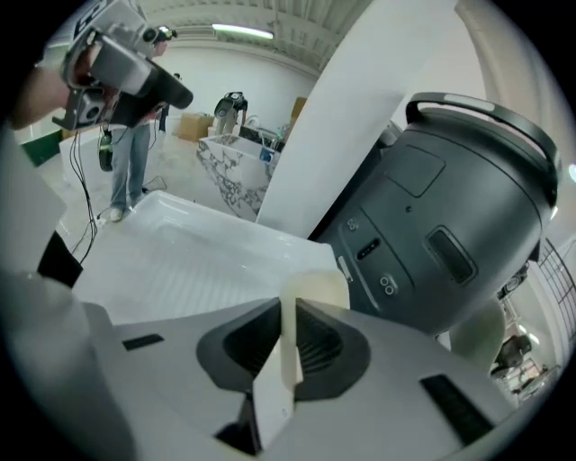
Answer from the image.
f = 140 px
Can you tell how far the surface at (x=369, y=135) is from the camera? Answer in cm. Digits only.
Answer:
33.2
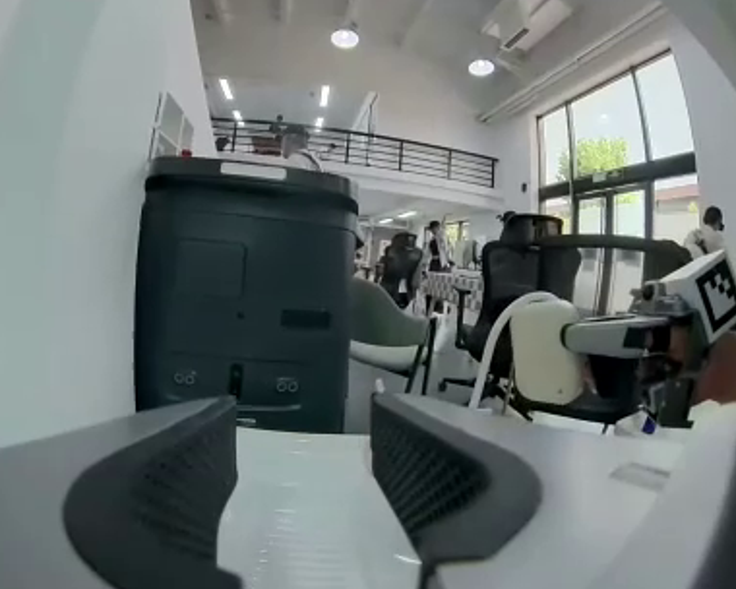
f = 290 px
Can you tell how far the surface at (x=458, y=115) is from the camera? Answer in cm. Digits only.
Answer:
677.5
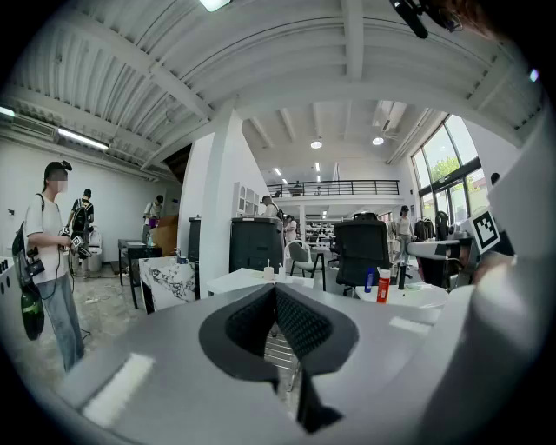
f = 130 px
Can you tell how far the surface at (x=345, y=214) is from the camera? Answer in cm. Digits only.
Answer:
693.0
